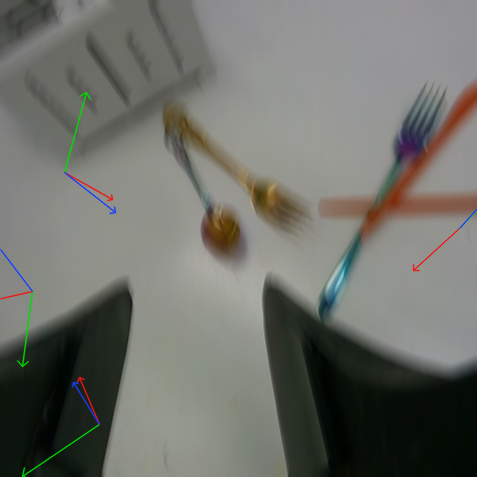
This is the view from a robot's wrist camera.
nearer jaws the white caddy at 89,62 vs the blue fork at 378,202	the blue fork
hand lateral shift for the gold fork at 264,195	5.5 cm right
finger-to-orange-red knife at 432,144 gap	28.3 cm
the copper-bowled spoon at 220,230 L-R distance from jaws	1.4 cm right
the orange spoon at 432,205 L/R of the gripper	right
